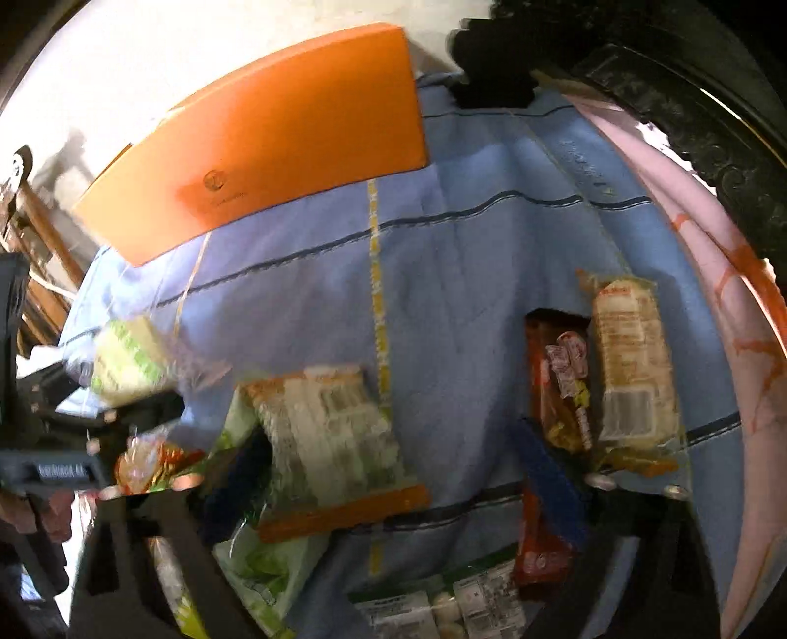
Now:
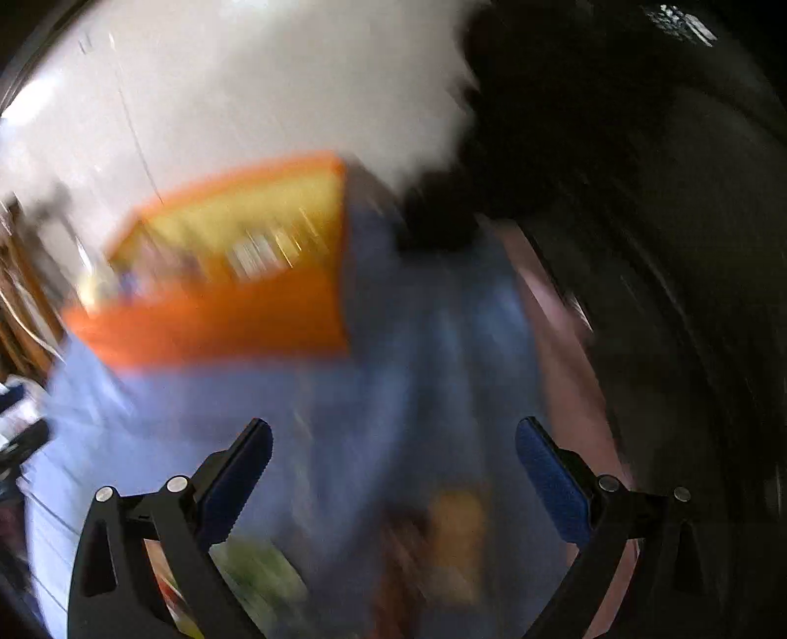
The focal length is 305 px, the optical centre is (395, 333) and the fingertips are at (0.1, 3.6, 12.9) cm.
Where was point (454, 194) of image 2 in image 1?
[506, 27]
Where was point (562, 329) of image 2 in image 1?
[647, 158]
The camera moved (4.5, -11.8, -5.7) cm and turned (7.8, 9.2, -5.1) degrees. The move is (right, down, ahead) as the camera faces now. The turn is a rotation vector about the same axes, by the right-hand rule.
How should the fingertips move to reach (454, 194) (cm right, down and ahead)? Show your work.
Same point in image 1: (506, 27)
Lens distortion: too large to triangulate
Estimated depth: about 30.2 cm
Right of the camera: about 6.3 cm
Down from the camera: about -15.2 cm
From the fingertips = (right, down, depth) - fingertips = (6.3, -15.2, 30.2) - (0.1, 3.6, 12.9) = (6.2, -18.8, 17.3) cm
Would closing now pinch that exact spot? no
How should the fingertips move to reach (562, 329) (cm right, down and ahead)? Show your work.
Same point in image 1: (647, 158)
Lens distortion: too large to triangulate
Estimated depth: about 29.7 cm
Right of the camera: about 18.2 cm
Down from the camera: about -0.5 cm
From the fingertips = (right, down, depth) - fingertips = (18.2, -0.5, 29.7) - (0.1, 3.6, 12.9) = (18.1, -4.1, 16.8) cm
Would closing now pinch that exact spot? no
